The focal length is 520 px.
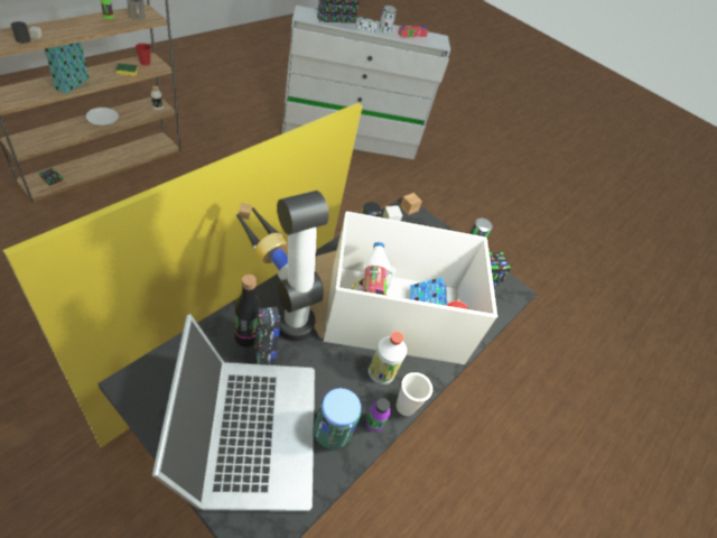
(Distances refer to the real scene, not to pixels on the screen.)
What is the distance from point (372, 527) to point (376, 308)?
1.09 metres

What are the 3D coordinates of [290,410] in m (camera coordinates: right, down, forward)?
(-0.155, 0.324, 1.179)

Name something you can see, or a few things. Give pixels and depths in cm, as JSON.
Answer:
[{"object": "bottle", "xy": [378, 415], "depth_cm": 114.5}, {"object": "cup", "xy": [416, 390], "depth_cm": 123.7}, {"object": "laptop", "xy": [236, 432], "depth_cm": 112.4}]

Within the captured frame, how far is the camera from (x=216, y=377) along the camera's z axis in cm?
117.0

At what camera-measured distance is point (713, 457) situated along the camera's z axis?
2.36 metres

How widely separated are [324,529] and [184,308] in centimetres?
93.8

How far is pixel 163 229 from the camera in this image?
1.40 m

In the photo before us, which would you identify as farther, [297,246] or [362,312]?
[362,312]

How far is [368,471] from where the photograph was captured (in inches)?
79.62

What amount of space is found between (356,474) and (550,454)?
141.4 centimetres

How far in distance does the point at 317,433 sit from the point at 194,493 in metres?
0.28

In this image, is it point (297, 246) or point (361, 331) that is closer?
point (297, 246)

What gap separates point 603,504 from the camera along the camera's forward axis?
2.11 m

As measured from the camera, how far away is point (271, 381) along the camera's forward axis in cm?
121.6

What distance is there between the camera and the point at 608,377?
2545 mm

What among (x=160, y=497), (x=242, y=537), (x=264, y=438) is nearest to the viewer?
(x=242, y=537)

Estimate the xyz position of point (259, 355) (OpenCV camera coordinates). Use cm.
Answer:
(-23.3, 20.4, 121.2)

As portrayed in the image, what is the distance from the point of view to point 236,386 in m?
1.19
